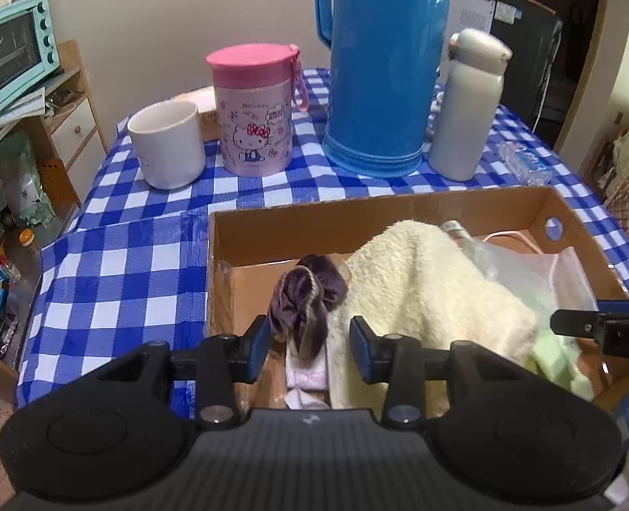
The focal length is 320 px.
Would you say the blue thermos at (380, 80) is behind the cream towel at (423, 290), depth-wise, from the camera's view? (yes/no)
Yes
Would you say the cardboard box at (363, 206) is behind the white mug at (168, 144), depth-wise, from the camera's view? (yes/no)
No
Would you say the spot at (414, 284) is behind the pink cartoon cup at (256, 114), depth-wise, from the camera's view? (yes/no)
No
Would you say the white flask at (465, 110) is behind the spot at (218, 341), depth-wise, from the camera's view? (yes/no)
Yes
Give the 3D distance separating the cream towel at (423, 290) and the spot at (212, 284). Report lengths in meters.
0.118 meters or so.
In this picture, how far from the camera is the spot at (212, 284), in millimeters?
The depth is 179 millimeters.
